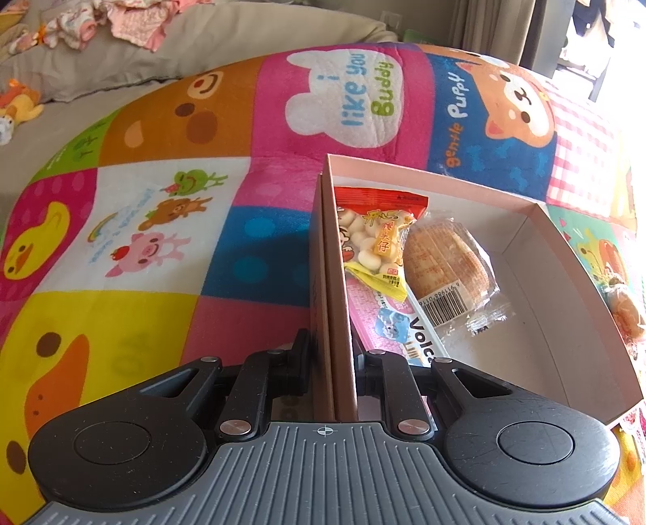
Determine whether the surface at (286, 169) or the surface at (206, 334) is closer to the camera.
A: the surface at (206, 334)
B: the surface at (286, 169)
A: the surface at (206, 334)
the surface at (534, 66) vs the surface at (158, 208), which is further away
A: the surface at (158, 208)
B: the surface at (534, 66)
B: the surface at (534, 66)
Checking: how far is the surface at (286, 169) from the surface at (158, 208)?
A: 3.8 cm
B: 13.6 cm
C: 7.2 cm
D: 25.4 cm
B: 13.6 cm
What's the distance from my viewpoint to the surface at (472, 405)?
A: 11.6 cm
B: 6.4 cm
B: 6.4 cm
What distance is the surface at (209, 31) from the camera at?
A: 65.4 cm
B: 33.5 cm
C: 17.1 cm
A: 65.4 cm
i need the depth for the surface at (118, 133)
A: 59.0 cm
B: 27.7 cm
B: 27.7 cm
